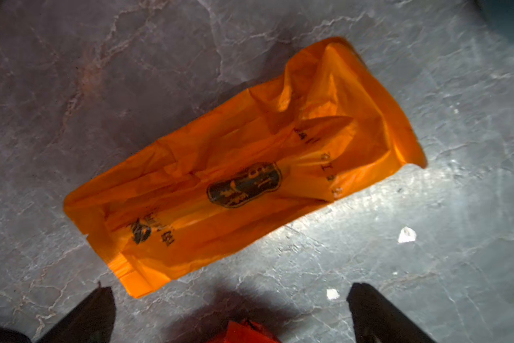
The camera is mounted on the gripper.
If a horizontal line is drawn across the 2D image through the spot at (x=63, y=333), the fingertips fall above it.
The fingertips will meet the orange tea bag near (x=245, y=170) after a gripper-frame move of 0.5 centimeters to the right, 3.7 centimeters up and 2.3 centimeters forward.
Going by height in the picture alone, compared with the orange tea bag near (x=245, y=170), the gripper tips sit lower.
